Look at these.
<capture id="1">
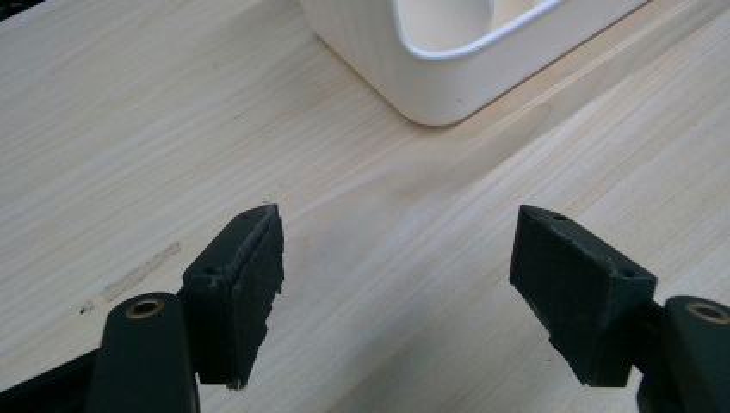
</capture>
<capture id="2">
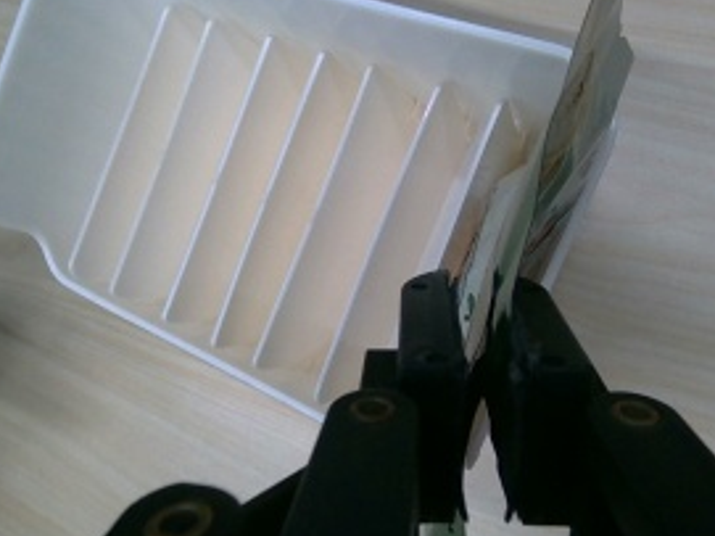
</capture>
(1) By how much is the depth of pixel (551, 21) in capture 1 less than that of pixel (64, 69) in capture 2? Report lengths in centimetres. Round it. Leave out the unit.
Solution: 10
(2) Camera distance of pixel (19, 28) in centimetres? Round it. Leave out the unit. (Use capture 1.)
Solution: 30
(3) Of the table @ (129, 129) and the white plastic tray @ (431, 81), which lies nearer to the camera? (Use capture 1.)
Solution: white plastic tray
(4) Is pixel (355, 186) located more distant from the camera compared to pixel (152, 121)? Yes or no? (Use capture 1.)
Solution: No
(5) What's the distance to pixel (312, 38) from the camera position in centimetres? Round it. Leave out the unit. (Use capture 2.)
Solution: 22
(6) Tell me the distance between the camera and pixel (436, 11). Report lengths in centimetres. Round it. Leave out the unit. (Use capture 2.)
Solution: 27
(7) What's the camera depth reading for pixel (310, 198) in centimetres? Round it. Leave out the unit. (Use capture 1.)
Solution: 18
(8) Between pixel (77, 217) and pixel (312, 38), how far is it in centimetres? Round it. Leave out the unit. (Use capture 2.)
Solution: 14
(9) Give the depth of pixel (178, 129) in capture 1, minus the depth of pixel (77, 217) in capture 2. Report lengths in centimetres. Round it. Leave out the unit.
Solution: -7
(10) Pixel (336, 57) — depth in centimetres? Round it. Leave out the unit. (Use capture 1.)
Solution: 22
